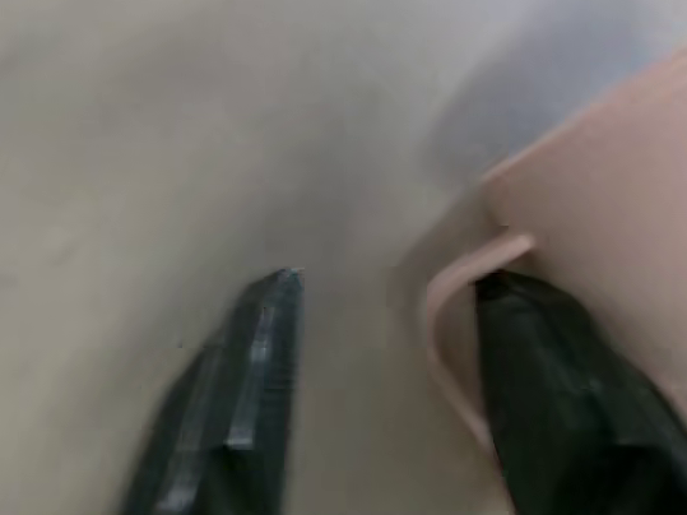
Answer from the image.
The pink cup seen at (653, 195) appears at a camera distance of 0.070 m.
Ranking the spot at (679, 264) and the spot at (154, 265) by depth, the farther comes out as the spot at (154, 265).
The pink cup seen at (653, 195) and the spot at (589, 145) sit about 0.011 m from each other.
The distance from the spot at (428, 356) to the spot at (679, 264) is 0.046 m.
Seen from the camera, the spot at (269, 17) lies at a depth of 0.118 m.
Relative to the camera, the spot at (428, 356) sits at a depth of 0.099 m.
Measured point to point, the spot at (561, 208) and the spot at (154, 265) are 0.074 m apart.
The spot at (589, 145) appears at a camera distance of 0.074 m.
